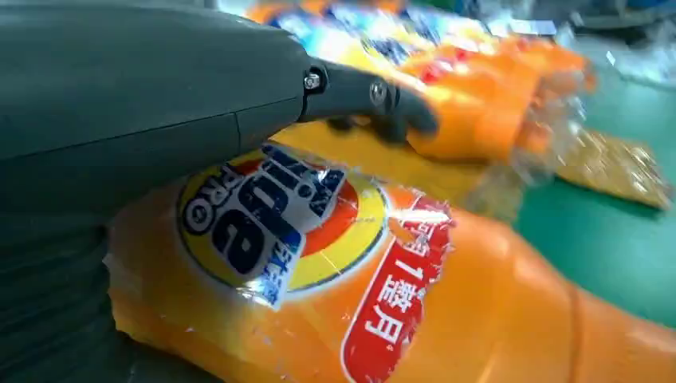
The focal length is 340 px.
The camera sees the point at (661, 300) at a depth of 181mm.
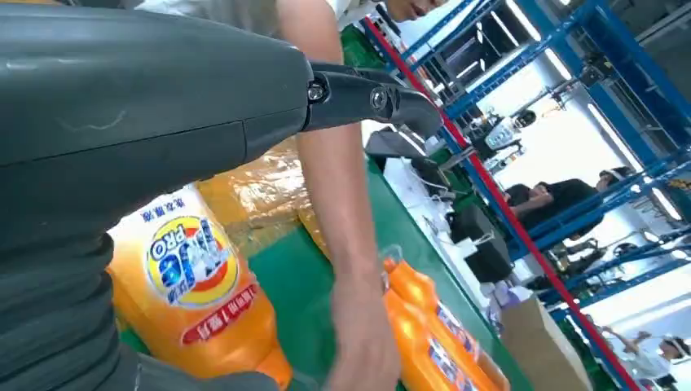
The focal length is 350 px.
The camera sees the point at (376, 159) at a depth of 989mm.
